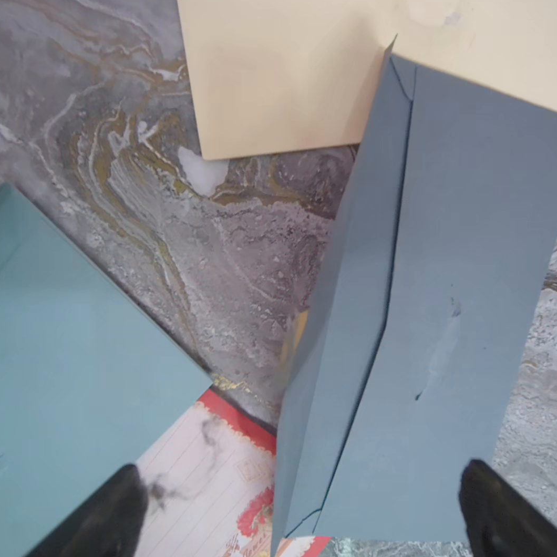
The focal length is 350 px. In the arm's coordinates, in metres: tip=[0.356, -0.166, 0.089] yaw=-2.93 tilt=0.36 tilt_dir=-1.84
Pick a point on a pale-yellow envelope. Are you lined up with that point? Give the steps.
Pale-yellow envelope: pixel (288, 35)
Going straight down, the gripper lands at: (276, 366)
Error right in the picture ≈ 0.007 m
Error up in the picture ≈ 0.136 m
Picture right, in the arm's axes = (cos(yaw), sin(yaw)) = (cos(-2.93), sin(-2.93)) = (-0.978, -0.210)
Picture up, in the arm's axes = (-sin(yaw), cos(yaw)) = (0.210, -0.978)
Move = error right × picture right + error up × picture up = 0.007 × (-0.978, -0.210) + 0.136 × (0.210, -0.978) = (0.022, -0.134) m
Target = tip + move = (0.356, -0.166) + (0.022, -0.134) = (0.378, -0.300) m
Distance to move = √(0.022² + (-0.134)²) = 0.136 m
Lined up (within 0.02 m)? 0.136 ≥ 0.02, so no
